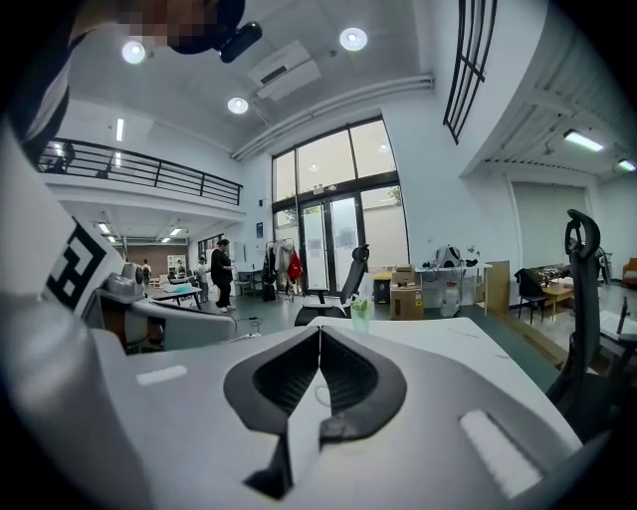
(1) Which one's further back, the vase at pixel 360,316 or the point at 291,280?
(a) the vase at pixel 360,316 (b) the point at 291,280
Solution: b
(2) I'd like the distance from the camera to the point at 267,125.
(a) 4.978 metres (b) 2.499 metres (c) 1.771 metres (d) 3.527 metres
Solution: d
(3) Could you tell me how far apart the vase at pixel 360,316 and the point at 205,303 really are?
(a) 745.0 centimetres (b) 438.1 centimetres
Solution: b
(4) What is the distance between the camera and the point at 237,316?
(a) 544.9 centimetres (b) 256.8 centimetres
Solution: b
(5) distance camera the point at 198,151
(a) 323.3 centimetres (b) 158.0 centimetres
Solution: a
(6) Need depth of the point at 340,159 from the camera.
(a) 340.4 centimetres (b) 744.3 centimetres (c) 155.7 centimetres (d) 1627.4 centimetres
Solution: a
